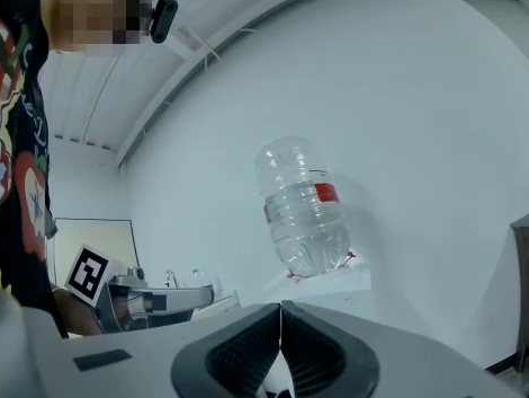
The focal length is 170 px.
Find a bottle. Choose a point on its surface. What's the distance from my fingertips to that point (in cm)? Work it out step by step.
Where the fingertips would meet: at (270, 297), depth: about 10.7 cm
Bottle: at (304, 214), depth: about 46.1 cm
Forward = object depth - fingertip depth = 46.1 - 10.7 = 35.4 cm
Right of the fingertips: about 7.1 cm
Down from the fingertips: about -6.1 cm
Total distance = sqrt(forward^2 + right^2 + down^2) = sqrt(35.4^2 + 7.1^2 + (-6.1)^2) = 36.6 cm
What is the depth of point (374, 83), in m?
0.639
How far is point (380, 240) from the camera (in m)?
0.620
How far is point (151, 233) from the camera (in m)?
1.427
